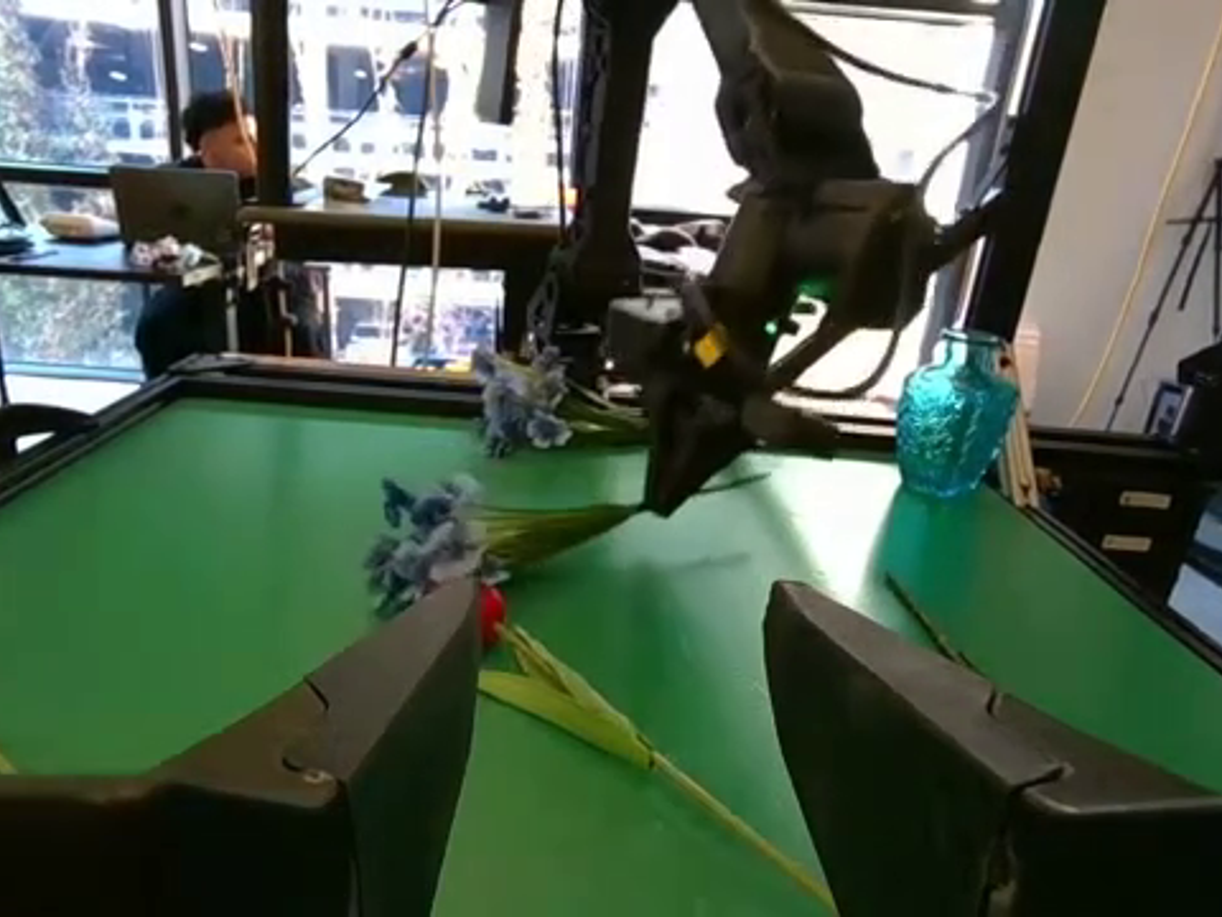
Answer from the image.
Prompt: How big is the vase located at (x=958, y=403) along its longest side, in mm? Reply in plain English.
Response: Looks like 135 mm.

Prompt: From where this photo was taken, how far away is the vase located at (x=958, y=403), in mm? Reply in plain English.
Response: I'd say 645 mm.

